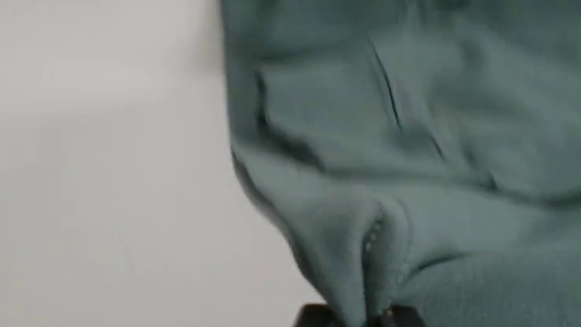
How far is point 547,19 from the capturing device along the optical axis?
0.32m

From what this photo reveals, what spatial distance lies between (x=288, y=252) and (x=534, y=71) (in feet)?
0.45

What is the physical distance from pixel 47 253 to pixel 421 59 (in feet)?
0.61

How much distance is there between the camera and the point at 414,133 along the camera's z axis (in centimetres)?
31.1

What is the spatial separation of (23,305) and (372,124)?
0.17 meters

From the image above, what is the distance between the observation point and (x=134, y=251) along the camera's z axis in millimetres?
319

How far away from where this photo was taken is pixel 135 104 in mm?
320

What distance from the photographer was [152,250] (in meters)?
0.32

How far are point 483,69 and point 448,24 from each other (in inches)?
1.07

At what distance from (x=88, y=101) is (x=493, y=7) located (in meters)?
0.19

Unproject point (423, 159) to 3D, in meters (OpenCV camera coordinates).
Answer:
(0.058, -0.002, 0.309)

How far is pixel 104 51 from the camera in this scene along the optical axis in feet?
1.05

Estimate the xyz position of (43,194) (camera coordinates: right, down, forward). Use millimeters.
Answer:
(-106, 13, 320)

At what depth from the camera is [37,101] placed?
0.32 meters

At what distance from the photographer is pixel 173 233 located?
0.32 metres

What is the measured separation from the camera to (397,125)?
0.31m

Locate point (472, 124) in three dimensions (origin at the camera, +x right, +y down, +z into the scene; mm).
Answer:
(81, -17, 313)

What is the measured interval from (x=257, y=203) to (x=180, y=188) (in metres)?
0.03
